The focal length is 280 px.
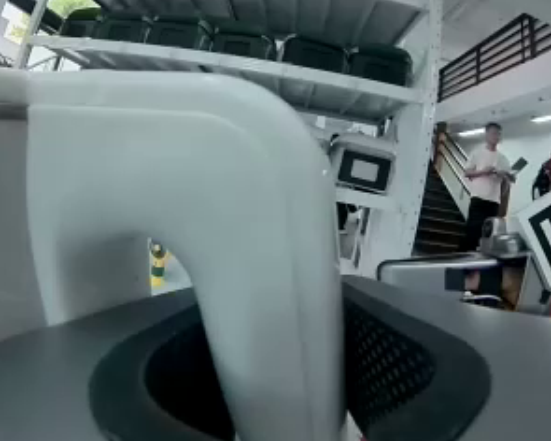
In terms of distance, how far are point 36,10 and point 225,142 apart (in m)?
1.869

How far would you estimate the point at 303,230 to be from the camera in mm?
72

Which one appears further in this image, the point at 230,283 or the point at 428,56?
the point at 428,56

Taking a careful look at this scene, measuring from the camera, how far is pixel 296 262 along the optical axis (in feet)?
0.240

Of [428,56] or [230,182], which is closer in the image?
[230,182]

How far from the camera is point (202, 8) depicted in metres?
1.257

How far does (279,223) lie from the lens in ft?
0.230

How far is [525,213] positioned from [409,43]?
1.310m

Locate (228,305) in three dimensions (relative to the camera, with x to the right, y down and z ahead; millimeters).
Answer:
(-12, 23, 78)

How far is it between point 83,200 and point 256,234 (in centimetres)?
5.0

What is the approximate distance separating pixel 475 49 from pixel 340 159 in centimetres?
485.9

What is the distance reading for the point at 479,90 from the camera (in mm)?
3805

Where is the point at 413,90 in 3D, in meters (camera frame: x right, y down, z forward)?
(0.539, -0.472, 0.930)

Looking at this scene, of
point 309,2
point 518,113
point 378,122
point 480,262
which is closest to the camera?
point 480,262

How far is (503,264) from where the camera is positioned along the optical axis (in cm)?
20.9

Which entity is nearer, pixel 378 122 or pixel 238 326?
pixel 238 326

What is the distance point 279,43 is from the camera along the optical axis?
1.152 metres

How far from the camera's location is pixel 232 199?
0.068 m

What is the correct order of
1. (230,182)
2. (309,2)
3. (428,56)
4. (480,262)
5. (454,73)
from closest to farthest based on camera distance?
(230,182) → (480,262) → (428,56) → (309,2) → (454,73)

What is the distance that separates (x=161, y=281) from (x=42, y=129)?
34.71 inches

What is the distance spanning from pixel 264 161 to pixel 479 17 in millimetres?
5051

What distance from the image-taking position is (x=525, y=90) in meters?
2.888

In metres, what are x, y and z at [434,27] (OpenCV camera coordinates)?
(0.670, -0.753, 0.873)
